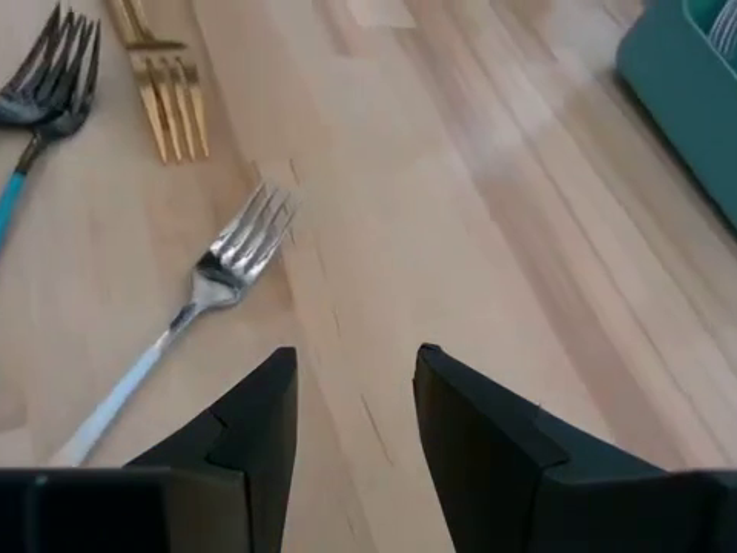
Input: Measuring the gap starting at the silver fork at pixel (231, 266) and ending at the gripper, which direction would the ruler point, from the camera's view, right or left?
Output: Right
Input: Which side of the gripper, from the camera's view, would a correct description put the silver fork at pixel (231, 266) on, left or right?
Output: Left
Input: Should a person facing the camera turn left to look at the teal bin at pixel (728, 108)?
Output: Yes
